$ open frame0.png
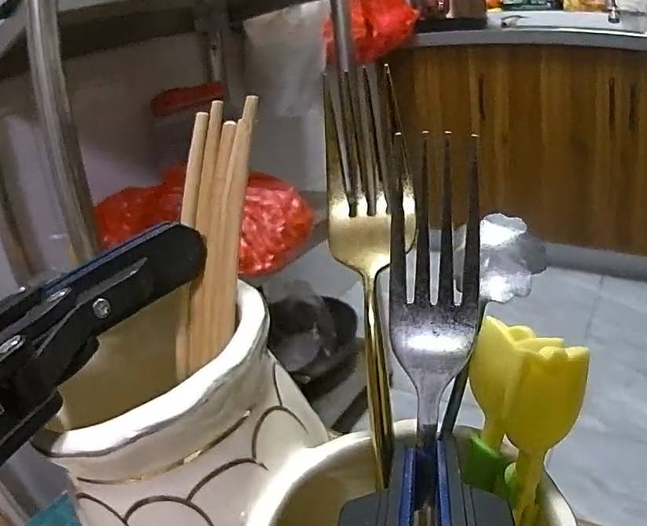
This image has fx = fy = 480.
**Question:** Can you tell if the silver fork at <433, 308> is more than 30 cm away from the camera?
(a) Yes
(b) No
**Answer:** b

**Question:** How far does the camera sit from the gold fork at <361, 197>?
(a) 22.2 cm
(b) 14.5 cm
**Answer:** b

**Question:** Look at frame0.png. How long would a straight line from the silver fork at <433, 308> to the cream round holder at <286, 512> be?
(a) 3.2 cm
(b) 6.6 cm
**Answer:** b

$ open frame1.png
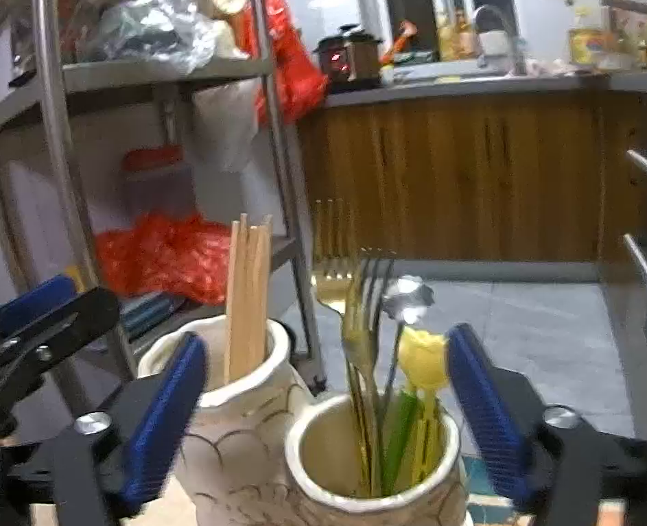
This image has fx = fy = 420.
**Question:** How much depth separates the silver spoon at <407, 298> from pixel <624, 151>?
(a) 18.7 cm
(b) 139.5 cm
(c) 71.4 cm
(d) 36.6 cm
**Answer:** c

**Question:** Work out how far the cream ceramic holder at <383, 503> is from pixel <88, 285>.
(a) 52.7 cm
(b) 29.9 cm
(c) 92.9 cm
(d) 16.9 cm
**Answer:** a

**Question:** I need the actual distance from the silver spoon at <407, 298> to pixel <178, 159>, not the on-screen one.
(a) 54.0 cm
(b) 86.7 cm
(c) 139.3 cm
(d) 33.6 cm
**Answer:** b

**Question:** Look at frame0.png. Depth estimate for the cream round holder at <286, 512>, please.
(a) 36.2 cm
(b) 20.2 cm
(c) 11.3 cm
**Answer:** c

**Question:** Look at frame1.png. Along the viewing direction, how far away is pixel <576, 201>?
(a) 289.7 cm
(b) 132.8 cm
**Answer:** b

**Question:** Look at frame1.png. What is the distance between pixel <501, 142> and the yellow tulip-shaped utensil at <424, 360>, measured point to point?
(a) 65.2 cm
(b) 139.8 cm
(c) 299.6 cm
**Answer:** b

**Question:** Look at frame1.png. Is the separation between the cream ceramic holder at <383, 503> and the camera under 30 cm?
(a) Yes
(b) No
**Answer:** a

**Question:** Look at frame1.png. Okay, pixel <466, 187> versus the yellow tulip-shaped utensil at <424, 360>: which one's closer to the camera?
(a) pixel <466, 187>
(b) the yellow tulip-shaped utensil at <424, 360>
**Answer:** b

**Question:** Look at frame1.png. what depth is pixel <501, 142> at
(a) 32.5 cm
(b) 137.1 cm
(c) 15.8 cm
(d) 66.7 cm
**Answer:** b

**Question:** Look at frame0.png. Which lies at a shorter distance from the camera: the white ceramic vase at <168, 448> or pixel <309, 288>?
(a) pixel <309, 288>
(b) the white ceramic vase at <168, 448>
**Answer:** b

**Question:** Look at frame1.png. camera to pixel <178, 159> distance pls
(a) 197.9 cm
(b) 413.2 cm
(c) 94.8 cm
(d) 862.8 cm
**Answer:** c

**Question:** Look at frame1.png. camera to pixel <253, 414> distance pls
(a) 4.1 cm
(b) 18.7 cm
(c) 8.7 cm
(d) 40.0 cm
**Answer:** b

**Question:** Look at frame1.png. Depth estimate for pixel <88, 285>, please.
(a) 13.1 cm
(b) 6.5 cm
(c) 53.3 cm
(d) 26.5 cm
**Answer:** c

